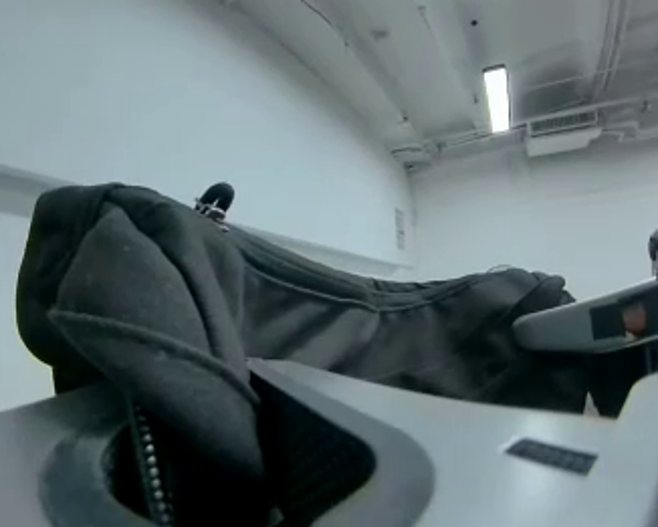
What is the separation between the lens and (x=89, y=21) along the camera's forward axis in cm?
78.3

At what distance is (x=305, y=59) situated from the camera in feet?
7.39

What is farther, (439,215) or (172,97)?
(439,215)

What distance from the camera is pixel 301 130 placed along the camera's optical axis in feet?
7.27

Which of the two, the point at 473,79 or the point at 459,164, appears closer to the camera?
the point at 473,79

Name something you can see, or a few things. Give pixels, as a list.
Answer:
- zipper (152, 469)

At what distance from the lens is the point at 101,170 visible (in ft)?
3.01

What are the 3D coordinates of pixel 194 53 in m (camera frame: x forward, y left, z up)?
(1.322, 0.674, 1.172)

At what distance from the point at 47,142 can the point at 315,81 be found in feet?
7.59

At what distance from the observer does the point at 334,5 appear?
195.0cm

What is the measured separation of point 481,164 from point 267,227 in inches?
147.43

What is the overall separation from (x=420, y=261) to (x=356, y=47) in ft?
10.22

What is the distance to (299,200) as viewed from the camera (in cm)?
213.9

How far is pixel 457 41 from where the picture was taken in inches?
94.19

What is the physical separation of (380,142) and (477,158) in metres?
1.61

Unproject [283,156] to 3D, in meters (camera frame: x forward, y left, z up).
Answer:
(2.001, 0.285, 0.731)

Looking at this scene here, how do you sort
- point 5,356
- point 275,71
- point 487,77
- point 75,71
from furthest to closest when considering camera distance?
point 487,77 > point 275,71 > point 75,71 > point 5,356

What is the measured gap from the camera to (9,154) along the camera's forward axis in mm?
598
